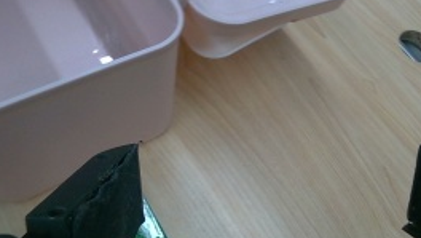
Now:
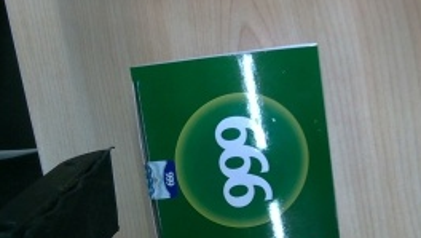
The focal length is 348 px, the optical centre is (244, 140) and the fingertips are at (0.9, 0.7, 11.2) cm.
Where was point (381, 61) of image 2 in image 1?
[223, 179]
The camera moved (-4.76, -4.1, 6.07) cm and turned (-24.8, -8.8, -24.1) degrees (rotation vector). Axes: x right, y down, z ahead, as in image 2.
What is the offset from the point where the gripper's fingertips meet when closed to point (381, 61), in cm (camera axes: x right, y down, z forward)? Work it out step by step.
In image 1: (223, 179)
Lens distortion: small
Corrected for the turn = (223, 179) rotated by (24.8, 8.8, 24.1) degrees = (294, 27)
Shift in x = 294 − 381 = -87 px
Pixels from centre = 294 − 244 = 50 px
Depth = (focal length × move right − pixels from centre × move ahead) / shift = (348 × (-4.76) − 50 × 6.07) / (-87) = (-1656.48 − 303.5) / (-87) = -1959.98 / (-87) = 22.5 cm
Right of the camera = (x − centre x) × depth / focal length = (381 − 244) × 22.5 / 348 = 8.9 cm
Down from the camera = (y − centre y) × depth / focal length = (61 − 140) × 22.5 / 348 = -5.1 cm
From the fingertips = (right, down, depth) − fingertips = (8.9, -5.1, 22.5) − (0.9, 0.7, 11.2) = (8.0, -5.8, 11.3) cm
Between the fingers? no
